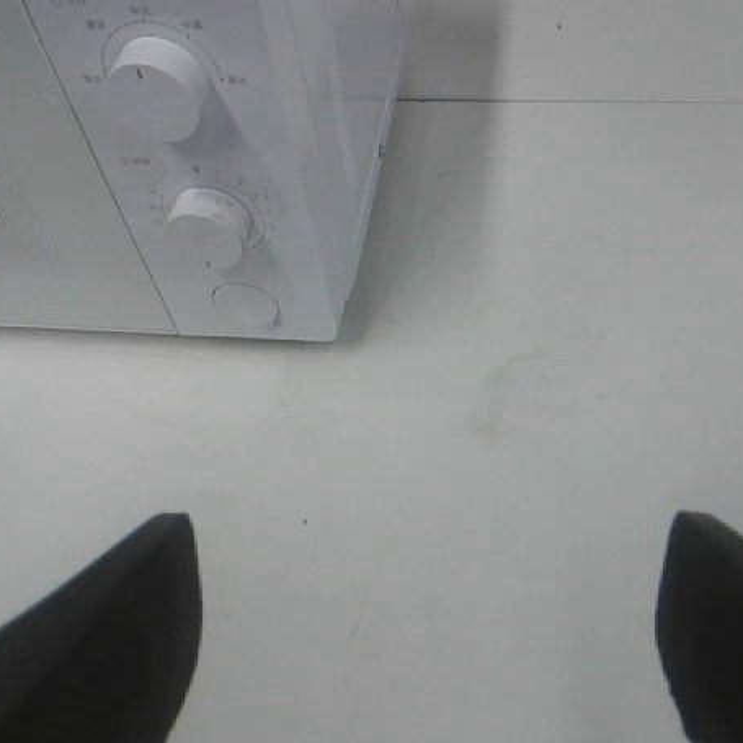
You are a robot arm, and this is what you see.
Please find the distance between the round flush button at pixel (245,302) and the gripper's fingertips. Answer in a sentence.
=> The separation between the fingertips and the round flush button at pixel (245,302) measures 33.6 centimetres.
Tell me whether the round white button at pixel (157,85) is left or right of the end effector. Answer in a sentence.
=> From the hand's current position, the round white button at pixel (157,85) is to the left.
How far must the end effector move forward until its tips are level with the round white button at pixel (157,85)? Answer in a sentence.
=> Measured along the approach axis, the fingertips are short of the round white button at pixel (157,85) by 23.5 centimetres.
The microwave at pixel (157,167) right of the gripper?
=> no
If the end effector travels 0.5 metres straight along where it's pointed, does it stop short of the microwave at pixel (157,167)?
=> no
